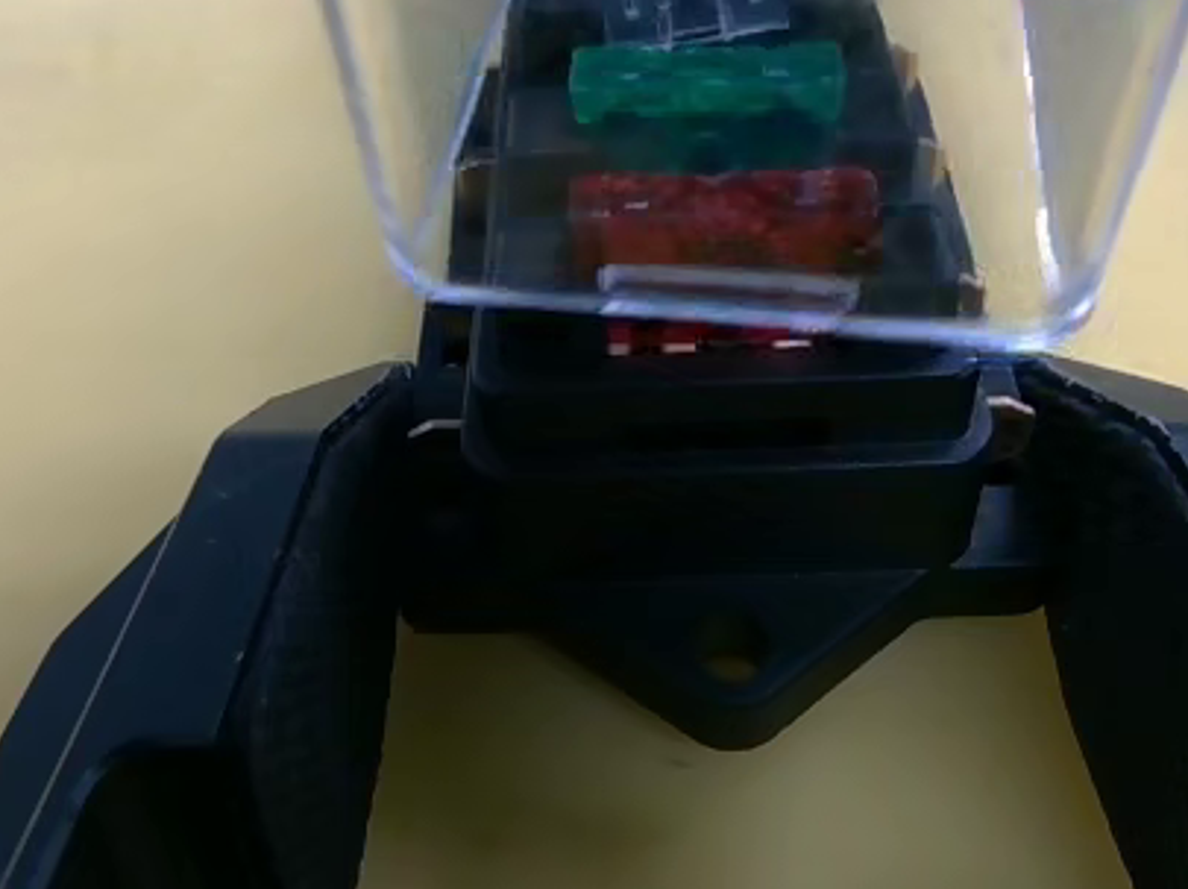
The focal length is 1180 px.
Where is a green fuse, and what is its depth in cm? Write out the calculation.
Pixel: (649, 83)
Endpoints: (570, 83), (843, 83)
Size in pixels = 843 − 570 = 273 px
Real size ≈ 1.9 cm
Distance = focal length × real size / size in pixels = 1180 × 1.9 / 273 = 8.2 cm
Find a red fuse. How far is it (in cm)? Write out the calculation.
Pixel: (793, 221)
Endpoints: (573, 221), (878, 221)
Size in pixels = 878 − 573 = 305 px
Real size ≈ 2.1 cm
Distance = focal length × real size / size in pixels = 1180 × 2.1 / 305 = 8.1 cm
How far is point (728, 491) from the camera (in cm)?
8.3
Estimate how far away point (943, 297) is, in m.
0.078
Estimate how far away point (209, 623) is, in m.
0.062
